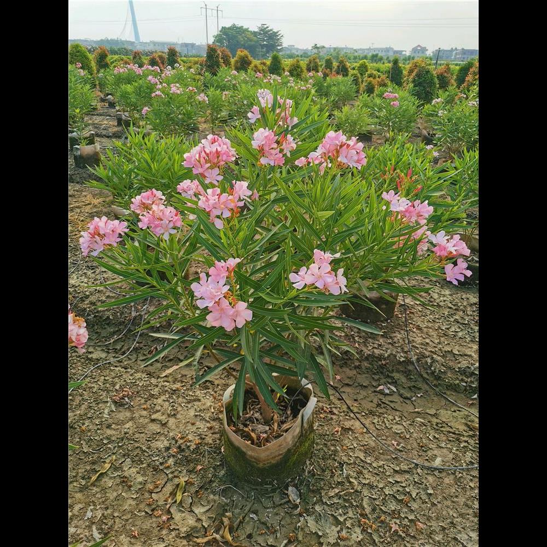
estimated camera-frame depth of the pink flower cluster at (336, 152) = 154.7cm.
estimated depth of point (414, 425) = 186.1cm.
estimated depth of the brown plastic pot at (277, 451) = 153.7cm.
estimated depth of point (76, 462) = 171.2cm.
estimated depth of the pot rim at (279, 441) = 152.7cm.
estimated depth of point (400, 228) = 147.1cm.
